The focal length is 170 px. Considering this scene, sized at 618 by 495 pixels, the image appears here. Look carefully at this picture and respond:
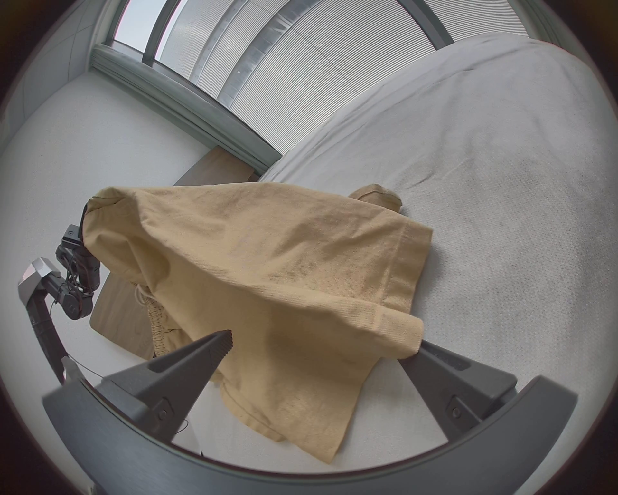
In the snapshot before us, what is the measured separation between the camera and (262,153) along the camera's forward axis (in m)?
1.179

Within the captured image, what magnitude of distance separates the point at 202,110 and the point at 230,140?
12.84 inches

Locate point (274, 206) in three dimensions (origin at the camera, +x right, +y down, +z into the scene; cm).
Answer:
(-3.3, -4.0, 15.5)

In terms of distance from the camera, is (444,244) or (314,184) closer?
(444,244)

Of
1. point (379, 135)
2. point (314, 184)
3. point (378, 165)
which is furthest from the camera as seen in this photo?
point (314, 184)

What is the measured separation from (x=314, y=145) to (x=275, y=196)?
1.823ft

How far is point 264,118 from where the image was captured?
1034 mm

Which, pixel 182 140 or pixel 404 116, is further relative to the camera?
pixel 182 140

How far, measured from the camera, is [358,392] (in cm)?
9.5

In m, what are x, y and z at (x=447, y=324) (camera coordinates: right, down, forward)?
(0.086, 0.047, 0.079)

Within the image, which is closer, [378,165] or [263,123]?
[378,165]

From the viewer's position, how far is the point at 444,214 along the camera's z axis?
0.114 metres

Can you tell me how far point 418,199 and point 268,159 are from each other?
1.332m

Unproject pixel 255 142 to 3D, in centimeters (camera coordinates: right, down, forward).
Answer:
(-40.4, -80.0, 111.2)

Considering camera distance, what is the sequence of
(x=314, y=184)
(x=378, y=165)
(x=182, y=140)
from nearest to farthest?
(x=378, y=165) → (x=314, y=184) → (x=182, y=140)

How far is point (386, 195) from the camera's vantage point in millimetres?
140

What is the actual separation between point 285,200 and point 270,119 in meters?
1.295

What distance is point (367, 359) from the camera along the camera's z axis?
0.330 ft

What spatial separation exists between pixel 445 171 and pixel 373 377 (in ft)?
0.629

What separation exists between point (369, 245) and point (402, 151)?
17.1 cm

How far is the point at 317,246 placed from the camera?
12.4cm

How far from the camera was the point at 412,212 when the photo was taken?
0.457 ft

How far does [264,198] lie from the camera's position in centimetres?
16.4
